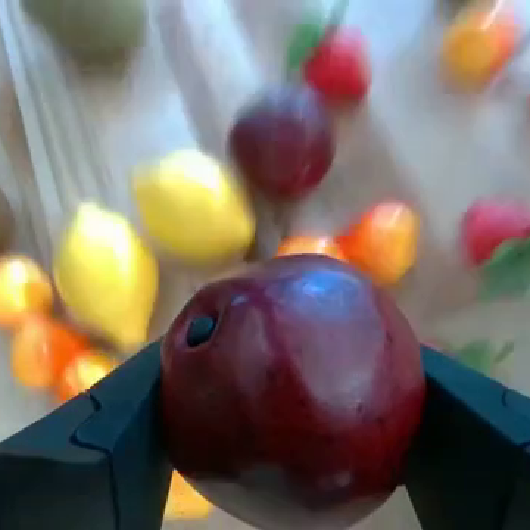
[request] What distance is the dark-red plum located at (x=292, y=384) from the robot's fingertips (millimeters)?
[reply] 41 mm
